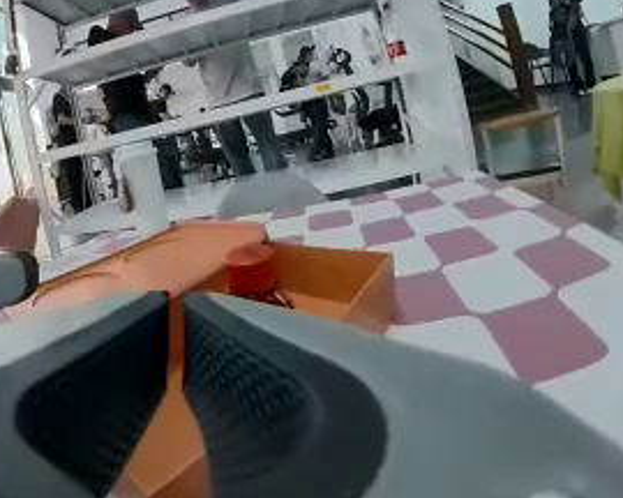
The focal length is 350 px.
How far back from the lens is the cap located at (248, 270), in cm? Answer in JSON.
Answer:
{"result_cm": 20.7}
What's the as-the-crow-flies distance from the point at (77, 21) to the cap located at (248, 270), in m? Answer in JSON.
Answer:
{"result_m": 2.251}
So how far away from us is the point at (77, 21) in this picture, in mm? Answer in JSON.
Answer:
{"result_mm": 1446}
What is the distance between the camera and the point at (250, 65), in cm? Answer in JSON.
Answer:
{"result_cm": 188.2}
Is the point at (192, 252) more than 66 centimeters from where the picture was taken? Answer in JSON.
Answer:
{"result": false}
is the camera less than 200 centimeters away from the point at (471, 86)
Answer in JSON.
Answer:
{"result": false}
